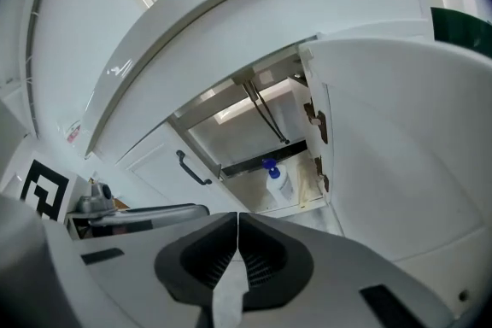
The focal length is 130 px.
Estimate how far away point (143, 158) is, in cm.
28.8
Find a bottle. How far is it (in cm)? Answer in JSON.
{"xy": [278, 184], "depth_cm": 35.4}
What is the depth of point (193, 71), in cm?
16.6
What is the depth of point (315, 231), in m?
0.068
